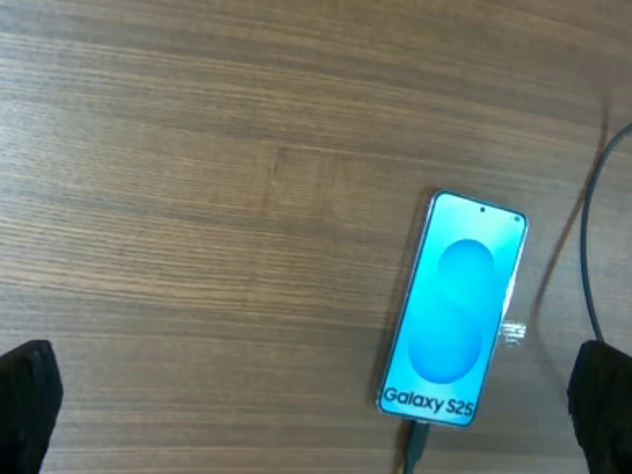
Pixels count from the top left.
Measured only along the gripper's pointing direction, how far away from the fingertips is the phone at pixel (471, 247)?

21.7cm

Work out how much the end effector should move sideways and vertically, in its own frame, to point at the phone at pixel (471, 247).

9.7cm to the right, 11.6cm down

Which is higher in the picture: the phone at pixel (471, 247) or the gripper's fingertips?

The phone at pixel (471, 247)

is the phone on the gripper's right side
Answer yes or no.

Yes

